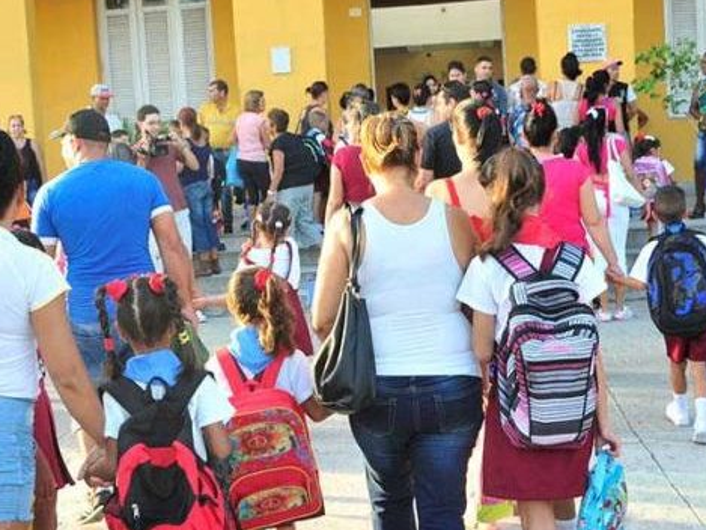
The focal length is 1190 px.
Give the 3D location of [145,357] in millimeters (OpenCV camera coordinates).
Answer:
(-657, 293, 3767)

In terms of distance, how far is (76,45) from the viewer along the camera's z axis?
1645cm

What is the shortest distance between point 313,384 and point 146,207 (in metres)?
1.70

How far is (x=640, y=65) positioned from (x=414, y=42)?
26.3 ft

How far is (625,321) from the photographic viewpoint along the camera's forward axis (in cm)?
1026

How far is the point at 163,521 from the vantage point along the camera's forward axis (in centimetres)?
362

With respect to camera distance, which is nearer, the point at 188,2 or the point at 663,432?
the point at 663,432

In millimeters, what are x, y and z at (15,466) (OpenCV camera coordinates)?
(-997, 594, 3525)

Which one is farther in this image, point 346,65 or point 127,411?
point 346,65

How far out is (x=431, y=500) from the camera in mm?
3999

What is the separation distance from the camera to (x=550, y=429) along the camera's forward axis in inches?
153

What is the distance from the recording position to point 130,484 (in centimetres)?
360

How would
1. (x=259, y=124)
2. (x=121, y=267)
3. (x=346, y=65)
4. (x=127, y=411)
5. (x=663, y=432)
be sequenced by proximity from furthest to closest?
(x=346, y=65) > (x=259, y=124) > (x=663, y=432) > (x=121, y=267) > (x=127, y=411)

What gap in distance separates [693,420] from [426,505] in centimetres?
349

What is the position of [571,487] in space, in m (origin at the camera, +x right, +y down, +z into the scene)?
(0.73, 0.74, 4.00)

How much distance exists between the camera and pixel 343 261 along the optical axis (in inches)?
159

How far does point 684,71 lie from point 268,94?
198 inches

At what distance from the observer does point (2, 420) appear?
351 centimetres

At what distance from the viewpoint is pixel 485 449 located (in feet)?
13.4

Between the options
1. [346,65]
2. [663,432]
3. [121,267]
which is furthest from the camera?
[346,65]

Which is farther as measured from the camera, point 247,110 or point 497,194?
point 247,110

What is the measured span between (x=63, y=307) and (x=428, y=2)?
56.3ft
